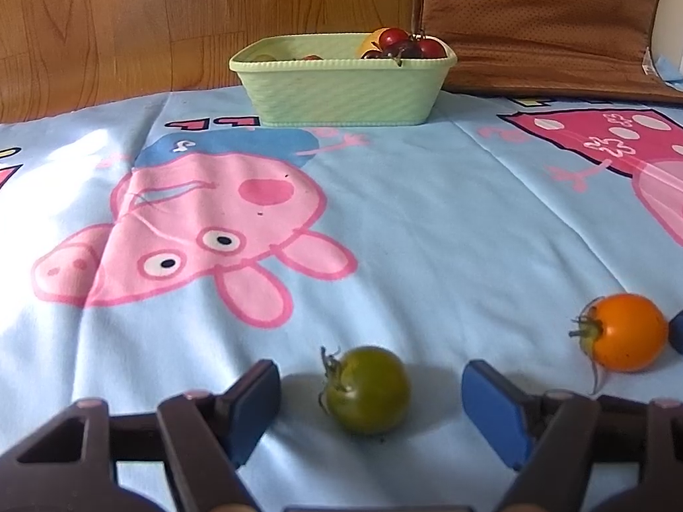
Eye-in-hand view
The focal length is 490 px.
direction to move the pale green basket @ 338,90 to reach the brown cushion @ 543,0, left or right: right
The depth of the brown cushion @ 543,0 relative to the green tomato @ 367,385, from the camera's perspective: farther.
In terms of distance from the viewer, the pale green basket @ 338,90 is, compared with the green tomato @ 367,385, farther.
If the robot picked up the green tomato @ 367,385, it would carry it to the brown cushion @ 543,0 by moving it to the right in the frame.
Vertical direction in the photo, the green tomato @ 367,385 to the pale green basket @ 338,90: up.
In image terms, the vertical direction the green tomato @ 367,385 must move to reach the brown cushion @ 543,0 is up.
